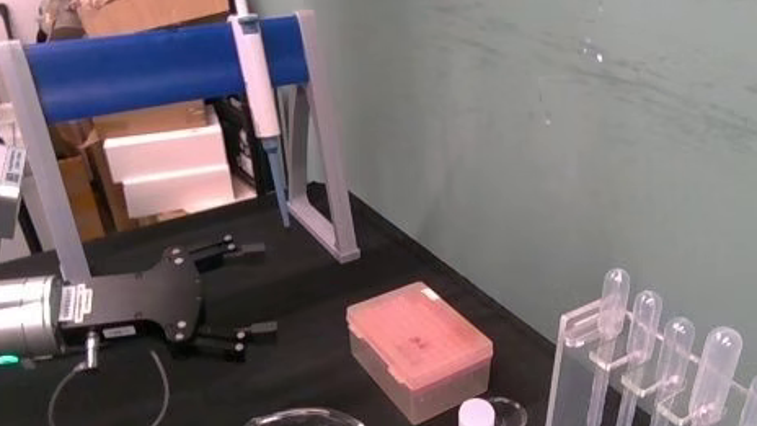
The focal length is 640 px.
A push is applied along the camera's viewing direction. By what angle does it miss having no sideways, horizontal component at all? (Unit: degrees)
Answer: 63
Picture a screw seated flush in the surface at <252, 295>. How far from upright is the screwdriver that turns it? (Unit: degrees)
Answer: 0
